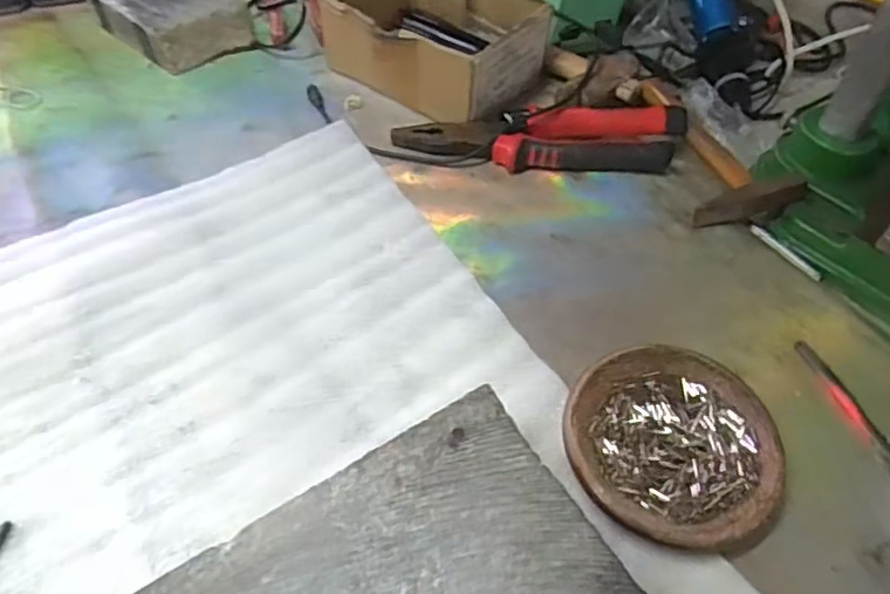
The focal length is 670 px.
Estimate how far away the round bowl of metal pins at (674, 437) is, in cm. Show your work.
Edges: (564, 448), (783, 448)
Real span across the view ≈ 11.6 cm
Span in pixels = 783 - 564 = 219 px
Depth = focal length · real span / span in pixels = 670 · 11.6 / 219 = 35.5 cm
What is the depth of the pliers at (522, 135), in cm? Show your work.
Edges: (391, 135), (683, 135)
Real span across the view ≈ 22.5 cm
Span in pixels = 683 - 391 = 292 px
Depth = focal length · real span / span in pixels = 670 · 22.5 / 292 = 51.6 cm
